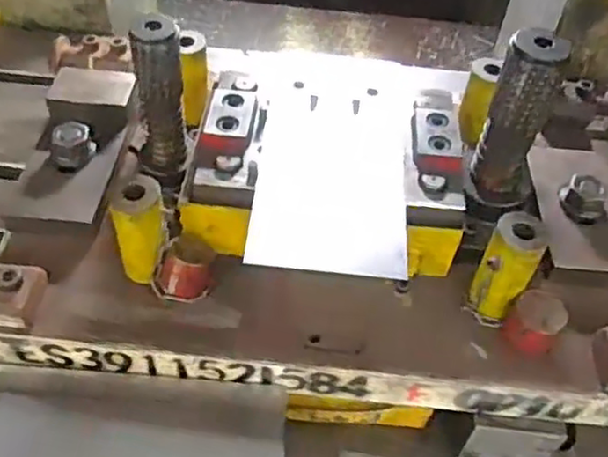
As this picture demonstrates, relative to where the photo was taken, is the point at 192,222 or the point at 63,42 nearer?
the point at 192,222

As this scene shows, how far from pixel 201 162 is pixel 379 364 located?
0.23m

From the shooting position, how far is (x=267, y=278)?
1.843 ft

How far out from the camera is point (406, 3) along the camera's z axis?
6.385ft

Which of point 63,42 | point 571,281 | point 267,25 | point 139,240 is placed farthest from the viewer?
point 267,25

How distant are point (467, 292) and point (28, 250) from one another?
38.5 cm

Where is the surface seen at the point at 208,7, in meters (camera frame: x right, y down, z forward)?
(-0.226, -0.519, 1.516)

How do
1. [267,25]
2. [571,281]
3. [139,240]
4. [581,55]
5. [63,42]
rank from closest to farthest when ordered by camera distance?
[139,240]
[571,281]
[63,42]
[581,55]
[267,25]

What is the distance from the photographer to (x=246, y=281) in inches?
22.13

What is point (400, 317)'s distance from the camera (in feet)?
1.86

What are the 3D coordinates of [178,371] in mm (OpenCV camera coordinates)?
(-105, 117, 564)

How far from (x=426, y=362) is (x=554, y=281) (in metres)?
0.14

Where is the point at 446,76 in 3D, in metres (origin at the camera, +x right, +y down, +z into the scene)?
(0.146, -0.157, 0.673)

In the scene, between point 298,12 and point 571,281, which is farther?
point 298,12

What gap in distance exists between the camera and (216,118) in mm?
567

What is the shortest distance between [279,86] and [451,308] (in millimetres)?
256

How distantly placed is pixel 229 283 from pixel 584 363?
0.975 feet

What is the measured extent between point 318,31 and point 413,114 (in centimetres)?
89.4

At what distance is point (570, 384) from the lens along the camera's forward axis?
1.808 ft

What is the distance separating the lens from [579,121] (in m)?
0.73

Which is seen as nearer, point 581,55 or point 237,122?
point 237,122

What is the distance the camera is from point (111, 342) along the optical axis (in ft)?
1.82

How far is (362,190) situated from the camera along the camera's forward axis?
55.0cm
